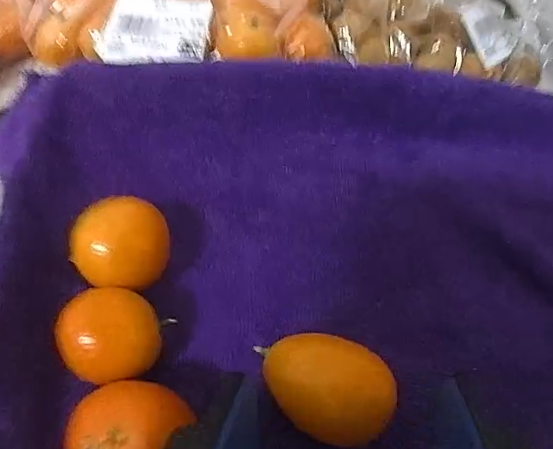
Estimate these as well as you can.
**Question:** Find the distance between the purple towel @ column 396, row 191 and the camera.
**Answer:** From where the picture was taken, the purple towel @ column 396, row 191 is about 0.199 m away.

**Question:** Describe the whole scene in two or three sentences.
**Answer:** Several small orange fruits rest on a purple cloth, with three lined up on the left and an oval one near the bottom centre. Dark gripper fingers are partly visible at the bottom edge, on either side of the oval fruit. Behind the cloth, bags of orange and brownish produce with white labels run along the top.

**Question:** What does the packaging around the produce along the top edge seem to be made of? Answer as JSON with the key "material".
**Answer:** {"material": "clear plastic"}

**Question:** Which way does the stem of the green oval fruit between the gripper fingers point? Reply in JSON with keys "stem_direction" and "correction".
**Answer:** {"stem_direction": "towards the upper left", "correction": "The oval fruit is orange, not green."}

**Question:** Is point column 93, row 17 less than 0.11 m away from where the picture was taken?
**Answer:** nope

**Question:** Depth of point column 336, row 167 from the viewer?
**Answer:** The z-distance from the camera to point column 336, row 167 is 0.204 m.

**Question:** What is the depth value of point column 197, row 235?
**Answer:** Along the camera's viewing axis, point column 197, row 235 is 0.183 m out.

